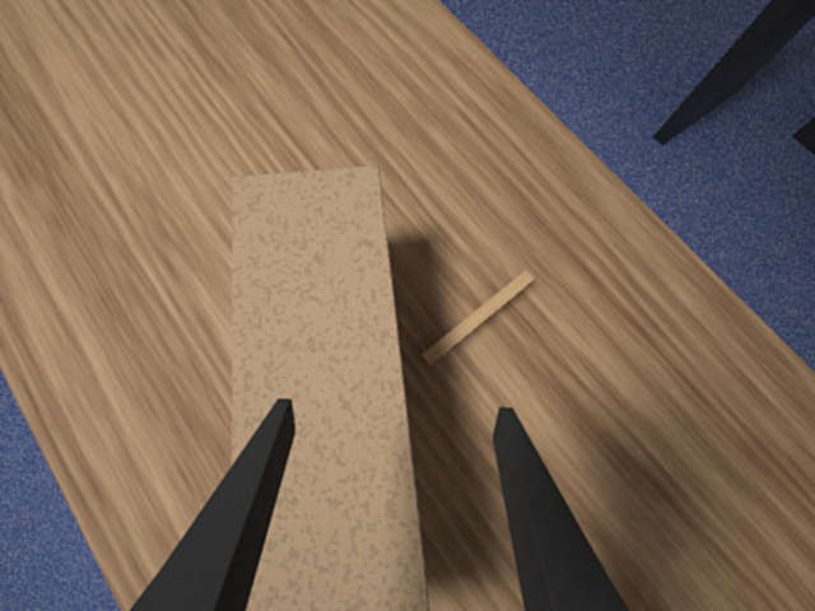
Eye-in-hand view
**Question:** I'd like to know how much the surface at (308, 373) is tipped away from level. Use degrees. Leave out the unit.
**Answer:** 0

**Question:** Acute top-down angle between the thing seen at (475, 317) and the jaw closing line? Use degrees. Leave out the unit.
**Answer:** 41

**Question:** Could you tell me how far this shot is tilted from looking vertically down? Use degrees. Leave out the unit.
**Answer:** 17

